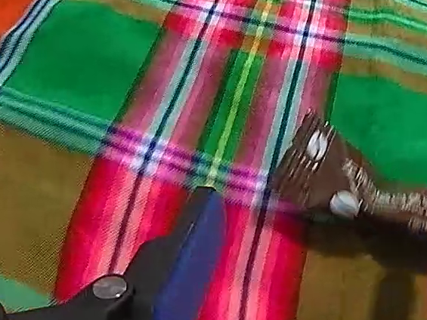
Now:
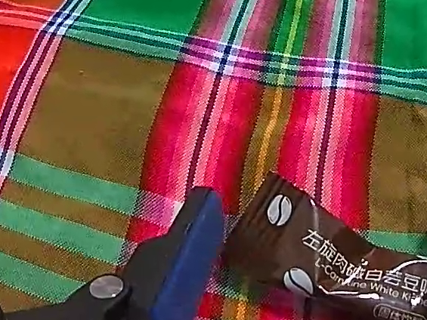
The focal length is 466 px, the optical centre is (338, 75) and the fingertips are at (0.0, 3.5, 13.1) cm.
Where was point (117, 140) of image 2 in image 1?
[32, 240]
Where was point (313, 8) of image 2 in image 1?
[253, 102]
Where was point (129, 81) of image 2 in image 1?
[46, 173]
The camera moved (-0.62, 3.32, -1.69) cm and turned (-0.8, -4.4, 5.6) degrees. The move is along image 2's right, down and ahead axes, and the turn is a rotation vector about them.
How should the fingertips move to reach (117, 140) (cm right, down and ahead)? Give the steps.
In image 1: (32, 240)
Lens distortion: too large to triangulate
Depth ≈ 12.4 cm
Right of the camera ≈ -6.4 cm
Down from the camera ≈ 1.9 cm
From the fingertips = (right, down, depth) - fingertips = (-6.4, 1.9, 12.4) - (0.0, 3.5, 13.1) = (-6.4, -1.6, -0.7) cm
Would the fingertips close on that exact spot? no
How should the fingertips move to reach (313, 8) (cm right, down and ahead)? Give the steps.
In image 1: (253, 102)
Lens distortion: small
With the camera's turn undone = (253, 102) rotated by (0.8, 4.4, -5.6) degrees = (292, 102)
Disparity in y = 102 - 8 = 94 px
Pixels from centre = 102 - 75 = 27 px
Depth = (focal length × move down - pixels from centre × move ahead) / disparity = (466 × 3.32 - 27 × (-1.69)) / 94 = (1547.12 - (-45.63)) / 94 = 1592.75 / 94 = 16.9 cm
Right of the camera = (x - centre x) × depth / focal length = (313 - 338) × 16.9 / 466 = -0.9 cm
Down from the camera = (y - centre y) × depth / focal length = (8 - 75) × 16.9 / 466 = -2.4 cm
From the fingertips = (right, down, depth) - fingertips = (-0.9, -2.4, 16.9) - (0.0, 3.5, 13.1) = (-0.9, -5.9, 3.8) cm
Would the fingertips close on that exact spot? no
